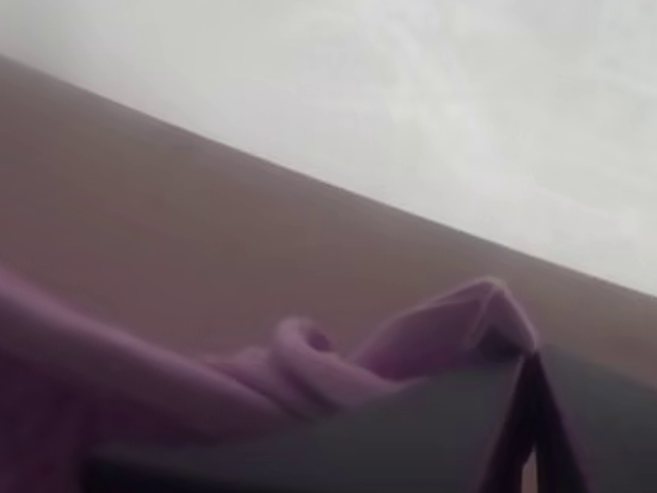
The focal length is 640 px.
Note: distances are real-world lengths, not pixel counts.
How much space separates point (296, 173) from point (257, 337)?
118 millimetres

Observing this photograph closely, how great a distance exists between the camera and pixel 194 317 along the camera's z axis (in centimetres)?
31.3

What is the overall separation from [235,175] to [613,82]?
0.265m

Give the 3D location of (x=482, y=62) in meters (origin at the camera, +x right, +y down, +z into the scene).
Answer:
(0.110, -0.136, 0.448)

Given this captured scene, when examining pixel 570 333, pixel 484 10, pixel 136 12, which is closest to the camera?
pixel 570 333

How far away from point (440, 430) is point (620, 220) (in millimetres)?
460

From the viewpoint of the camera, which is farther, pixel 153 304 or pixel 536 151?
pixel 536 151

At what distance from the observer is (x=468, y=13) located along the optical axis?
43.5 centimetres

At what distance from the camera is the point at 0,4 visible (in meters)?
0.684

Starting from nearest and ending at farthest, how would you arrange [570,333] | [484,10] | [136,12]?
[570,333] < [484,10] < [136,12]

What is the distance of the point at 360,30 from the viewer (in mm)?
484

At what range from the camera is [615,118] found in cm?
41.9

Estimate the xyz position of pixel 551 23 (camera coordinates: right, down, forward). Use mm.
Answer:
(150, -157, 407)

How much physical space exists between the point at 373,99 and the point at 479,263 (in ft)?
0.724

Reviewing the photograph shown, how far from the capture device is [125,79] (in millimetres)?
645

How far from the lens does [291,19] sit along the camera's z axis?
0.509 meters

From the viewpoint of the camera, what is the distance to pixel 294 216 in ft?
1.186

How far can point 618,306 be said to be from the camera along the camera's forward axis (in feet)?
1.043

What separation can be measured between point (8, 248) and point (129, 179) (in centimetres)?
8.8

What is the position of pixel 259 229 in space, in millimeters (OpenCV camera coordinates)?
(-38, -9, 353)

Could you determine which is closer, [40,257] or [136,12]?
[40,257]

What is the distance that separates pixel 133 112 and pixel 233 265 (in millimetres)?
160

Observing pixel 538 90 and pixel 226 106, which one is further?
pixel 226 106
